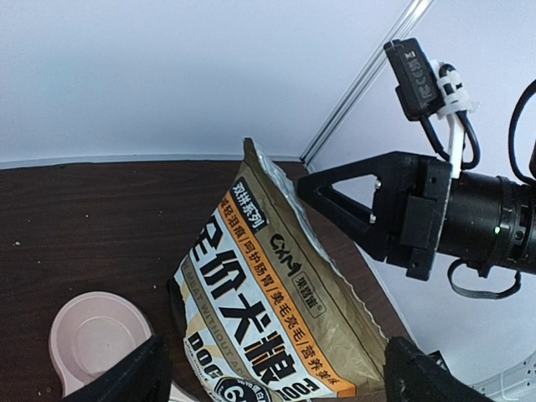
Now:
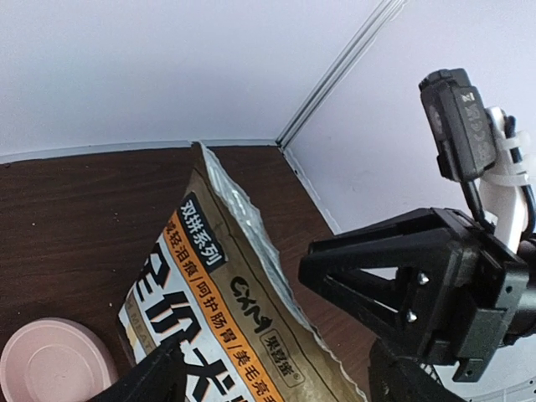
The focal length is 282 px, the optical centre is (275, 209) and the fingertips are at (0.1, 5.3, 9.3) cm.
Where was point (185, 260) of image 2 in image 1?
[235, 225]
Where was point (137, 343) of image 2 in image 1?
[190, 297]
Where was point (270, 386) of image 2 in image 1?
[298, 319]
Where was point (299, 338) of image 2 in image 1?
[321, 275]
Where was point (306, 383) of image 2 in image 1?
[326, 313]
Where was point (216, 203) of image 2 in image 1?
[260, 183]
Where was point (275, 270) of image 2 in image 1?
[303, 219]
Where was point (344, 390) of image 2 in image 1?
[355, 314]
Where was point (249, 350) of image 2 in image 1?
[283, 291]
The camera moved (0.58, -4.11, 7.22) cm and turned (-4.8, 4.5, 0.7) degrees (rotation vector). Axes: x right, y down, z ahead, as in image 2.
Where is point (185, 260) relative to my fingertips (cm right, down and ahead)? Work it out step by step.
Same point in image 1: (235, 225)
Lens distortion: small
Corrected for the turn = (235, 225) rotated by (4.8, -4.5, -0.7) degrees = (212, 202)
Shift in y = 202 - 260 = -58 px
Pixels from centre = 202 - 209 = -7 px
Depth = (focal length × move down - pixels from centre × move ahead) / shift = (282 × (-4.11) - (-7) × 7.22) / (-58) = (-1159.02 - (-50.54)) / (-58) = -1108.48 / (-58) = 19.1 cm
Right of the camera ≈ -6.4 cm
Down from the camera ≈ 3.6 cm
From the fingertips = (right, down, depth) - fingertips = (-6.4, 3.6, 19.1) - (0.1, 5.3, 9.3) = (-6.5, -1.7, 9.8) cm
Between the fingers? no
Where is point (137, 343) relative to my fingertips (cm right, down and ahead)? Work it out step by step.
Same point in image 1: (190, 297)
Lens distortion: too large to triangulate
Depth by eye ≈ 19.6 cm
Right of the camera ≈ -11.4 cm
Down from the camera ≈ 11.1 cm
From the fingertips = (right, down, depth) - fingertips = (-11.4, 11.1, 19.6) - (0.1, 5.3, 9.3) = (-11.5, 5.8, 10.3) cm
Between the fingers? no
